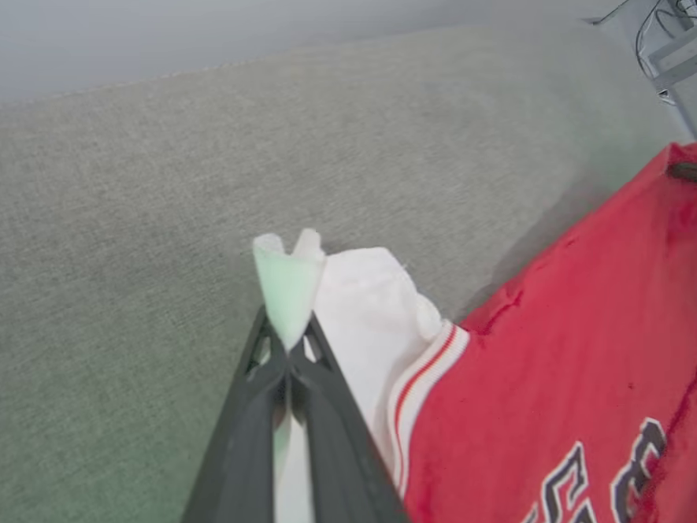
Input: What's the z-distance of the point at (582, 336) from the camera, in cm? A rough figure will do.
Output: roughly 29 cm
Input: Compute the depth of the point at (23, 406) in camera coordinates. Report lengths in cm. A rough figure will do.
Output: roughly 13 cm
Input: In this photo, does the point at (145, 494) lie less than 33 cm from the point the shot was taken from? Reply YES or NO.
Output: YES
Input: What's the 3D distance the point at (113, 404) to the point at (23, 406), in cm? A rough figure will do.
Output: roughly 3 cm
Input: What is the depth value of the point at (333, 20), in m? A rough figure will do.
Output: roughly 0.40 m
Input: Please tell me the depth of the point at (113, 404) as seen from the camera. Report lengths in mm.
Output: roughly 143 mm
